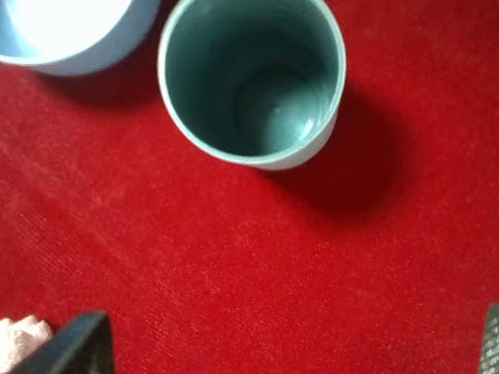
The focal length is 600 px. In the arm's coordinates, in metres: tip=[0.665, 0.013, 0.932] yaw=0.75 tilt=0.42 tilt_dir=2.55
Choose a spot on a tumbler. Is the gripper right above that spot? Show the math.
Tumbler: pixel (251, 87)
Spot straight below the gripper: (318, 263)
Error right in the picture ≈ -0.034 m
Error up in the picture ≈ 0.095 m
Picture right, in the arm's axes = (cos(yaw), sin(yaw)) = (cos(0.75), sin(0.75)) = (0.732, 0.682)
Picture up, in the arm's axes = (-sin(yaw), cos(yaw)) = (-0.682, 0.732)
Move = error right × picture right + error up × picture up = -0.034 × (0.732, 0.682) + 0.095 × (-0.682, 0.732) = (-0.090, 0.046) m
New position = tip + move = (0.665, 0.013) + (-0.090, 0.046) = (0.575, 0.059) m
Length of the move = √((-0.090)² + 0.046²) = 0.101 m
Lined up (within 0.02 m)? 0.101 ≥ 0.02, so no
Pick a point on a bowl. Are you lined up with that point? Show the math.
Bowl: pixel (55, 7)
Spot straight below the gripper: (318, 263)
Error right in the picture ≈ -0.141 m
Error up in the picture ≈ 0.141 m
Picture right, in the arm's axes = (cos(yaw), sin(yaw)) = (cos(0.75), sin(0.75)) = (0.732, 0.682)
Picture up, in the arm's axes = (-sin(yaw), cos(yaw)) = (-0.682, 0.732)
Move = error right × picture right + error up × picture up = -0.141 × (0.732, 0.682) + 0.141 × (-0.682, 0.732) = (-0.199, 0.007) m
New position = tip + move = (0.665, 0.013) + (-0.199, 0.007) = (0.466, 0.020) m
Length of the move = √((-0.199)² + 0.007²) = 0.199 m
Lined up (within 0.02 m)? 0.199 ≥ 0.02, so no
